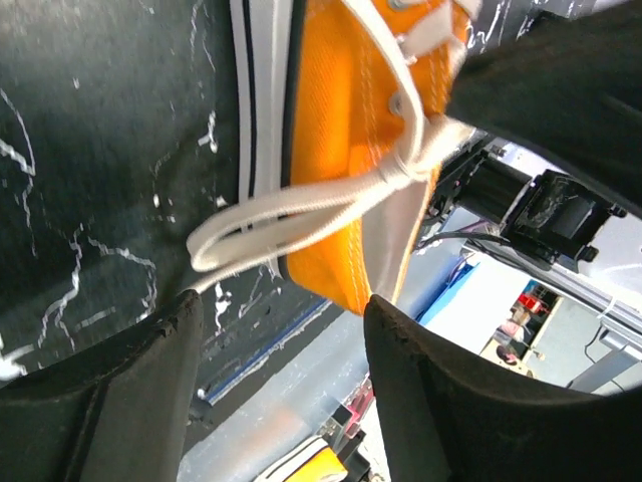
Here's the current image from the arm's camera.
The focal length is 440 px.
[request] Distance from camera to the surface at column 390, row 173: does it exceed 4 inches?
[reply] Yes.
[request] How far back from the lens is the surface at column 620, row 90?
[reply] About 4.2 inches.
[request] Is the surface at column 358, row 367 further back in the scene than the surface at column 265, row 167?
[reply] Yes.
[request] Can you tell how far the surface at column 329, row 186 is from the camera?
[reply] About 5.9 inches.
[request] At what distance from the camera does the surface at column 89, row 25 appear?
[reply] About 4.1 inches.
